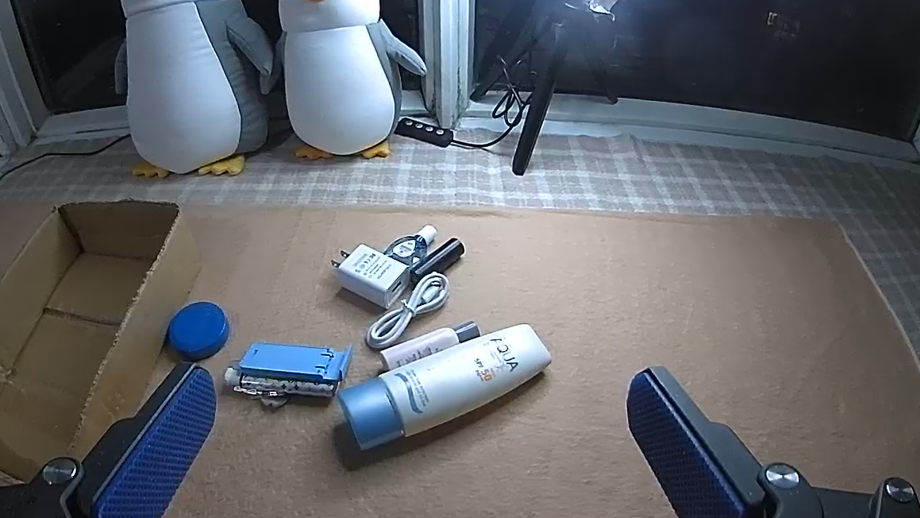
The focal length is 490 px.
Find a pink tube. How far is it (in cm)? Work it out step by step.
Pixel: (417, 348)
Endpoints: (382, 362), (478, 325)
Span in the image = √((478 − 382)² + (362 − 325)²) = 103 px
Actual span ≈ 7.3 cm
Distance from the camera = focal length × actual span / span in the image = 490 × 7.3 / 103 = 34.7 cm
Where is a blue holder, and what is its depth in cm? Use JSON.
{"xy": [296, 362], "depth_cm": 32.6}
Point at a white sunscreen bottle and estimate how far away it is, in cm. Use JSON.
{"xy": [448, 382], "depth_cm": 29.7}
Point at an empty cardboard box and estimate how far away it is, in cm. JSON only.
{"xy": [59, 334], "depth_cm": 34.8}
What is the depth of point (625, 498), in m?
0.253
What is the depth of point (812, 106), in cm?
55.0
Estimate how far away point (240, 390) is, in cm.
32.3
